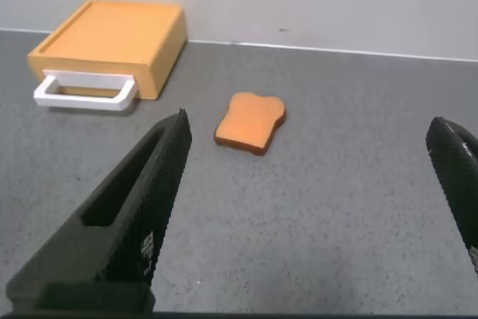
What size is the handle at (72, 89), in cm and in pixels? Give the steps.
True size: about 15.3 cm
Edges: (38, 87), (135, 93)
Apparent size = sqrt((135 - 38)^2 + (93 - 87)^2) = 97 px
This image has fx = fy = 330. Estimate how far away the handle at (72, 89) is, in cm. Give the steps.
Distance = focal length * true size / apparent size = 330 * 15.3 / 97 = 52.1 cm
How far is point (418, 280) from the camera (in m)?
0.381
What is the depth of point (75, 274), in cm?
6.3
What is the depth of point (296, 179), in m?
0.473
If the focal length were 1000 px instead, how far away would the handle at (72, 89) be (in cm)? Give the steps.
Distance = focal length * true size / apparent size = 1000 * 15.3 / 97 = 157.7 cm
